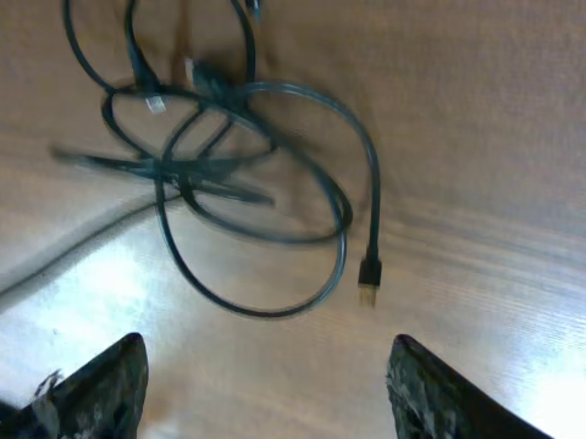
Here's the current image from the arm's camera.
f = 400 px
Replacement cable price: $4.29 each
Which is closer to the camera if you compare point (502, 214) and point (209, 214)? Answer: point (502, 214)
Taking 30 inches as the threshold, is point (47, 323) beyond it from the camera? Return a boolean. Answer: false
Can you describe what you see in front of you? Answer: I see dark cables tangled in loose loops on a brown wooden surface, with a few connectors at their ends. Two black gripper fingertips show at the bottom of the view. Bright light reflects off the surface at the lower left and lower right.
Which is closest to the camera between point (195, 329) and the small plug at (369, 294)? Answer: the small plug at (369, 294)
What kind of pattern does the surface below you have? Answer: A streaky wood grain
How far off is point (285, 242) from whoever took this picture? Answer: 11.9 inches
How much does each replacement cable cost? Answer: $4.29
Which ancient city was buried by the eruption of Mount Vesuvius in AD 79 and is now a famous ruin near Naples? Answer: The ancient Roman city of Pompeii was buried by that eruption.
